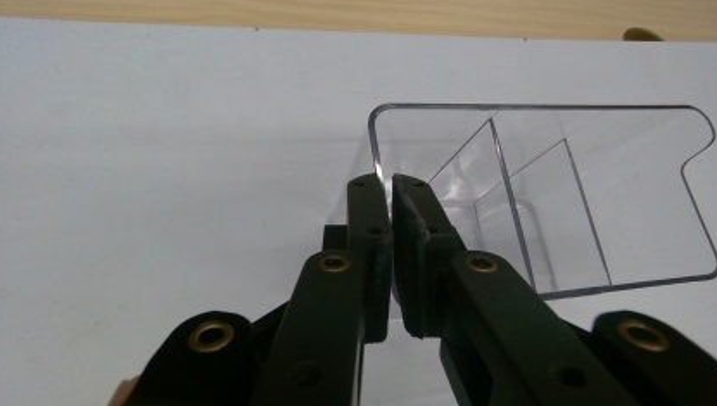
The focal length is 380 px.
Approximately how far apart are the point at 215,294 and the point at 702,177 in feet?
1.10

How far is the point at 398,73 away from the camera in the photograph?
25.5 cm

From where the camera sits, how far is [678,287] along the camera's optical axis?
230 millimetres

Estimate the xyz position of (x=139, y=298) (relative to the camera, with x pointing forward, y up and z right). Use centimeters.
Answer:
(17.6, -4.5, -10.3)

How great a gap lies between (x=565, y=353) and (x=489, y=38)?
28.0 cm

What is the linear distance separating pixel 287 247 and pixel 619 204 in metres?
0.22

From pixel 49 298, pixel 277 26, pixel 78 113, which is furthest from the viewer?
pixel 277 26

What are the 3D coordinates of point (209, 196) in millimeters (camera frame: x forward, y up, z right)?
(200, 4, -79)

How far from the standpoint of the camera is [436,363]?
0.620 ft

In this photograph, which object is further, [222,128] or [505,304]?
[222,128]

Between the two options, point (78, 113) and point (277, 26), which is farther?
point (277, 26)

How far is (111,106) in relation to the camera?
0.683 feet

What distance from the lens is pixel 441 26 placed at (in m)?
0.30

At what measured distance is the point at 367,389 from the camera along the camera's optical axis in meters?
0.18

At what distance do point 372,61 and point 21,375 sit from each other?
0.25 meters

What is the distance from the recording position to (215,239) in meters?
0.19

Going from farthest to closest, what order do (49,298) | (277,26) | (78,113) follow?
(277,26) > (78,113) > (49,298)

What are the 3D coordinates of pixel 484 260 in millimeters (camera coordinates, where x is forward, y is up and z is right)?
(77, -12, 26)

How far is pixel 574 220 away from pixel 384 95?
5.71 inches

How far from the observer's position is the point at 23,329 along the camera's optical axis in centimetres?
16.3

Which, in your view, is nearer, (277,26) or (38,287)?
(38,287)

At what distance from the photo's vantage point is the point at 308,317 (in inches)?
2.42

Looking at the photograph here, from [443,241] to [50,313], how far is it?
18.2 cm
